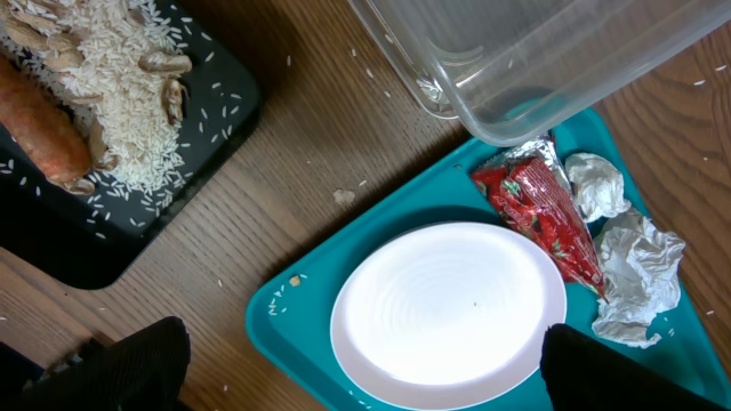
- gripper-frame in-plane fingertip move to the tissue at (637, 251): 187 mm right / 67 mm down
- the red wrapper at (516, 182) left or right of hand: right
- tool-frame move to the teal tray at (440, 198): 53 mm right / 41 mm down / 174 mm forward
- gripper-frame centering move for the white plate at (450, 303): 68 mm right / 131 mm down
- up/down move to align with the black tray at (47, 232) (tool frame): 53 mm down
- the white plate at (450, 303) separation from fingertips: 222 mm
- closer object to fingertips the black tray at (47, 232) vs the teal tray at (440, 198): the teal tray
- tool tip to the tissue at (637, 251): 245 mm
